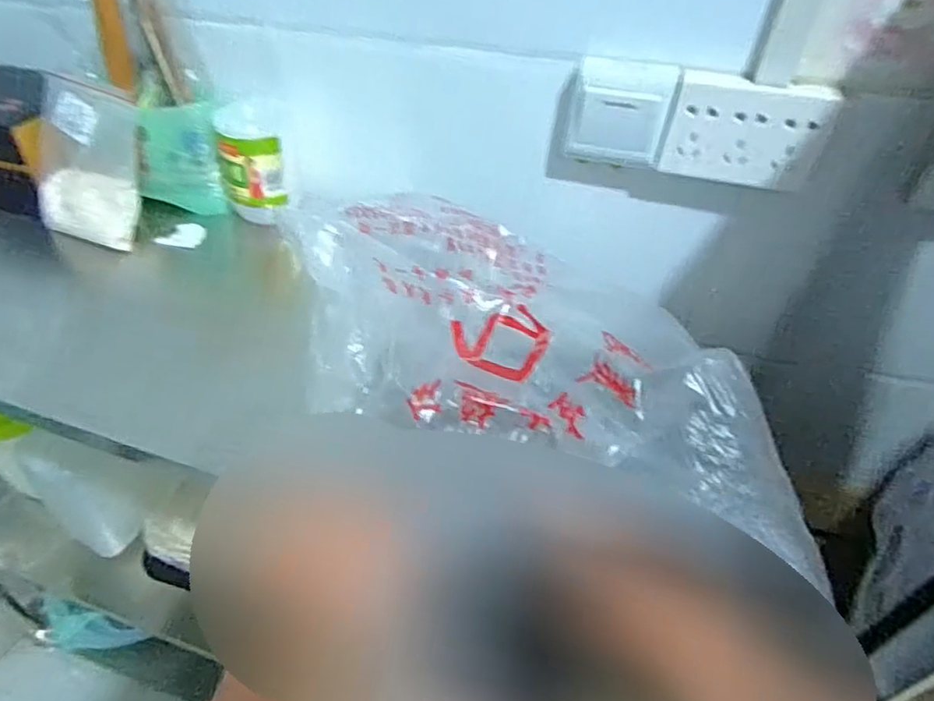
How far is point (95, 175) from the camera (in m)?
0.657
